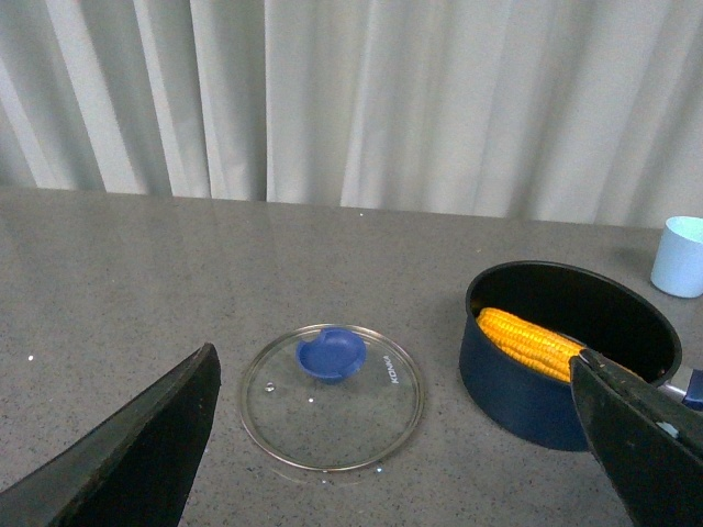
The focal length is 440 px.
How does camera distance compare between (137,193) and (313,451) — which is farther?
(137,193)

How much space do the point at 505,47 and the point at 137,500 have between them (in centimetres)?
67.3

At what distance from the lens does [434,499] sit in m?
0.322

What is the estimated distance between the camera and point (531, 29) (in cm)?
57.9

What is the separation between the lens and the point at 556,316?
1.535ft

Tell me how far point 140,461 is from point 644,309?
434 millimetres

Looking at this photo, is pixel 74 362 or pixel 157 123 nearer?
pixel 74 362

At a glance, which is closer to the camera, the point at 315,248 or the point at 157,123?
the point at 315,248

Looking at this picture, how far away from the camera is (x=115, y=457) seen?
6.5 cm

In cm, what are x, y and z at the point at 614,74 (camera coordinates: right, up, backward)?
(36.2, 26.9, -59.5)

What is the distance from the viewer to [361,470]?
0.340 meters

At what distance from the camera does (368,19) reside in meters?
0.585

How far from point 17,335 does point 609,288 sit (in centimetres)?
61.3

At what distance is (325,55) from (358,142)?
0.132m

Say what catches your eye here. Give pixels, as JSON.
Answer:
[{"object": "glass lid", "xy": [332, 394]}]

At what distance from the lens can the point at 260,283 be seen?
56.0cm

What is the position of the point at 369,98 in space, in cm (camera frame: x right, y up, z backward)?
(2.8, 25.3, -64.4)

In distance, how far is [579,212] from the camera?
2.375 feet
